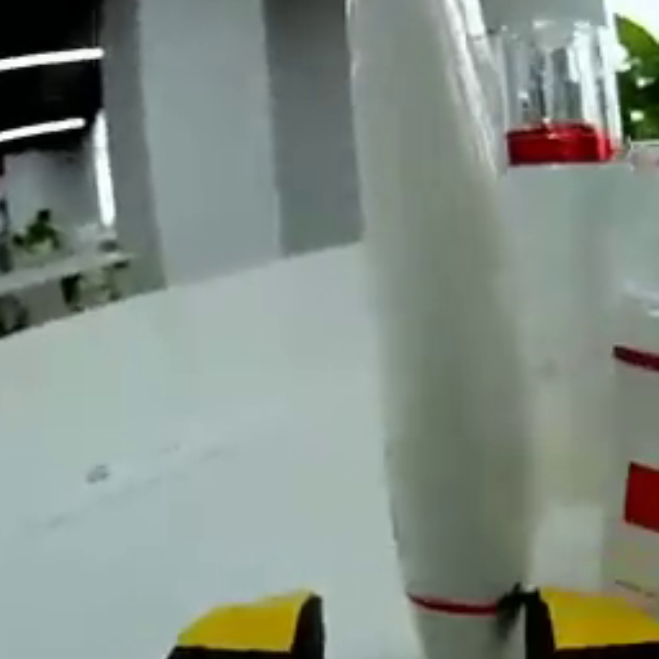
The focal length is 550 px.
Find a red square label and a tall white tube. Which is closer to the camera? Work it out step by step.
Red square label: pixel (655, 495), depth: about 10.2 cm
Tall white tube: pixel (420, 57), depth: about 7.3 cm
Depths: 7.3 < 10.2
Closer to the camera: tall white tube
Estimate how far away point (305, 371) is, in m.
0.366
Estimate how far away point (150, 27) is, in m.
2.005
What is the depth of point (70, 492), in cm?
22.5
